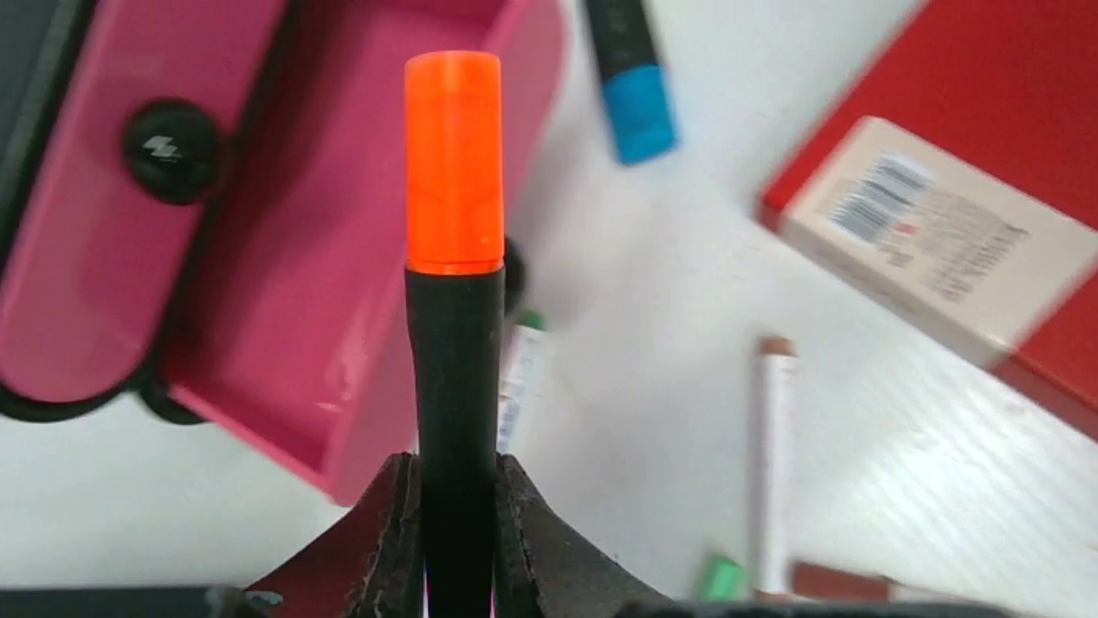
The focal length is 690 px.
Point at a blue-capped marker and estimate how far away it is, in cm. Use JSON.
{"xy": [631, 119], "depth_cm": 27.7}
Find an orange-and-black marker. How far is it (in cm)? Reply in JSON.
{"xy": [454, 127], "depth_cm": 9.9}
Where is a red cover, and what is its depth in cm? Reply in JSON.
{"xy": [999, 78], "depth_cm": 21.4}
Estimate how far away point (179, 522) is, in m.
0.416
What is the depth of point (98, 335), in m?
0.221
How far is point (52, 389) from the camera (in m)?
0.217
